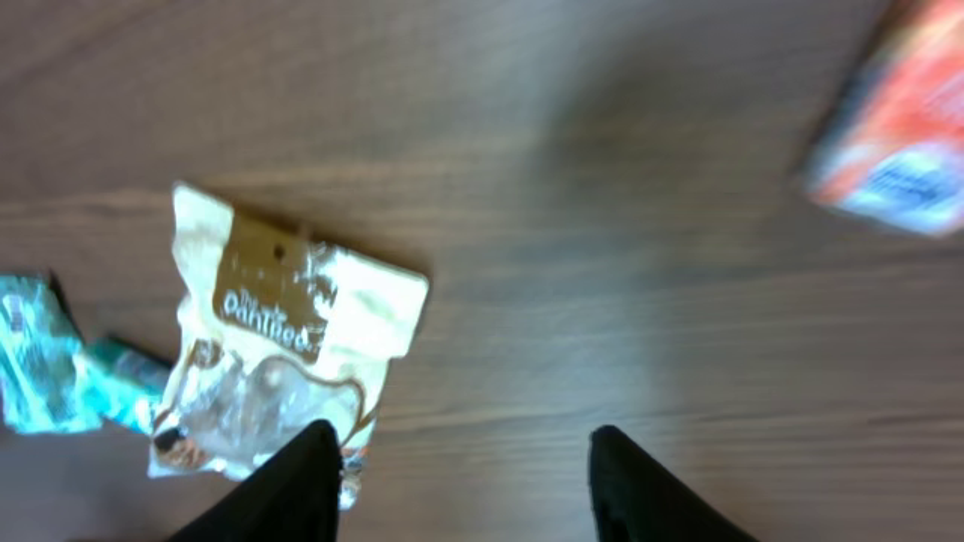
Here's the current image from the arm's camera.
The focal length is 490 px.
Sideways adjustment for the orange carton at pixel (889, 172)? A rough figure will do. Right by 6 inches.
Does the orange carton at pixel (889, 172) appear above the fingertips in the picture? Yes.
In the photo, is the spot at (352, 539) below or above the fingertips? Below.
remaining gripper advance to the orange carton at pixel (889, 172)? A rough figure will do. 4 inches.
